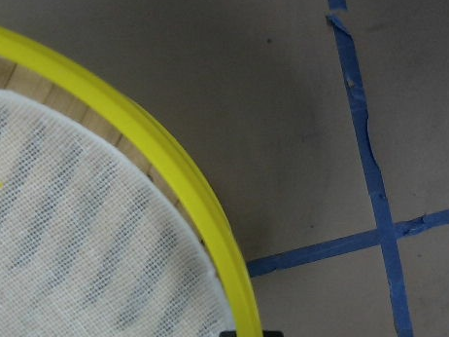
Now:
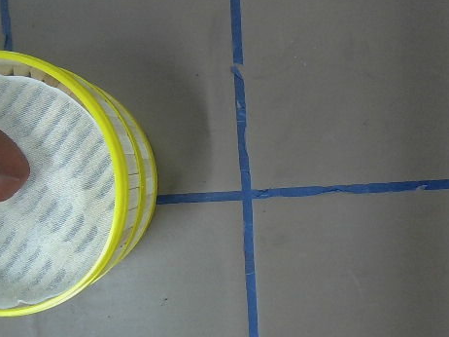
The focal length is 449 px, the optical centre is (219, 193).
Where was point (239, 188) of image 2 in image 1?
[373, 225]
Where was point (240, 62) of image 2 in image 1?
[342, 6]
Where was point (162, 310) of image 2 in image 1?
out of view
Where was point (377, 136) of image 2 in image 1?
out of view
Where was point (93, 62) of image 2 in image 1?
[74, 48]
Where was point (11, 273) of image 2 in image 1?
out of view
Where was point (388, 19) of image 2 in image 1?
out of view
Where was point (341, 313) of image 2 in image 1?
out of view
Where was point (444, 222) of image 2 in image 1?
out of view
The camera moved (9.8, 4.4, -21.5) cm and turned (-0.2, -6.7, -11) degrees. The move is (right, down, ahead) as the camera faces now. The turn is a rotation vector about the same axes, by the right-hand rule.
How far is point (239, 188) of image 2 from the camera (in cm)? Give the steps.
Same point in image 1: (373, 225)
Lens distortion: small
Without the rotation = (373, 225) rotated by (0.2, 6.7, 11) degrees = (425, 260)
Disparity in x = 425 - 239 = 186 px
Pixels from centre = 425 - 219 = 206 px
Depth = (focal length * move right - pixels from centre * move ahead) / disparity = (449 * 9.8 - 206 * (-21.5)) / 186 = (4400.2 - (-4429)) / 186 = 8829.2 / 186 = 47.5 cm
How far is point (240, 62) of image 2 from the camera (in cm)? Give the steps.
Same point in image 1: (342, 6)
Lens distortion: small
Without the rotation = (342, 6) rotated by (0.2, 6.7, 11) degrees = (436, 29)
Disparity in x = 436 - 240 = 196 px
Pixels from centre = 436 - 219 = 217 px
Depth = (focal length * move right - pixels from centre * move ahead) / disparity = (449 * 9.8 - 217 * (-21.5)) / 196 = (4400.2 - (-4665.5)) / 196 = 9065.7 / 196 = 46.3 cm
